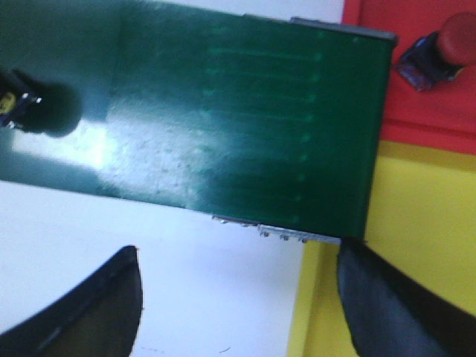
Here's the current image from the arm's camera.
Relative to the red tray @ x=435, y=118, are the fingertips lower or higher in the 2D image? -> lower
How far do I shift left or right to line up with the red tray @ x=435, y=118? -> 17.2 centimetres to the right
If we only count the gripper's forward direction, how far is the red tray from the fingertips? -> ~22.5 centimetres
